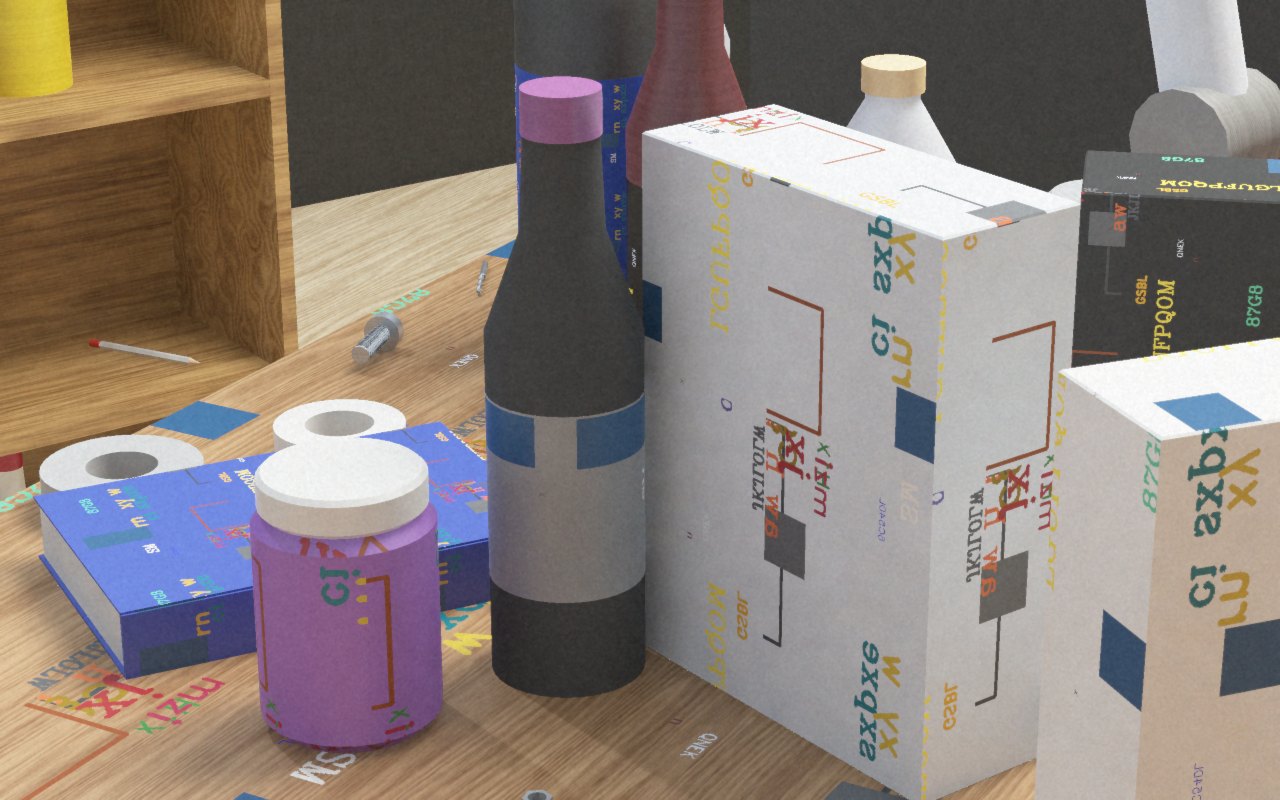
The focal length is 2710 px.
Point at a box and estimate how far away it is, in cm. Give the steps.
Position in the image: (853, 437)
Edges: (827, 751), (863, 133)
Size in pixels = √((863 - 827)² + (751 - 133)²) = 619 px
True size ≈ 22.5 cm
Distance from the camera = focal length · true size / size in pixels = 2710 · 22.5 / 619 = 98.5 cm
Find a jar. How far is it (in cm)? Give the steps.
Position in the image: (346, 594)
Edges: (338, 438), (356, 752)
Size in pixels = √((356 - 338)² + (752 - 438)²) = 315 px
True size ≈ 11.5 cm
Distance from the camera = focal length · true size / size in pixels = 2710 · 11.5 / 315 = 98.9 cm
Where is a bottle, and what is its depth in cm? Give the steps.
Position in the image: (565, 420)
Edges: (564, 77), (564, 697)
Size in pixels = 697 - 77 = 620 px
True size ≈ 23.5 cm
Distance from the camera = focal length · true size / size in pixels = 2710 · 23.5 / 620 = 102.7 cm
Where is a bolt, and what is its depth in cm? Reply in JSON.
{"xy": [378, 336], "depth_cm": 136.9}
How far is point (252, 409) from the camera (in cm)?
131.1
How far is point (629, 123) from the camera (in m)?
1.261
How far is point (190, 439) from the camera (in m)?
1.275
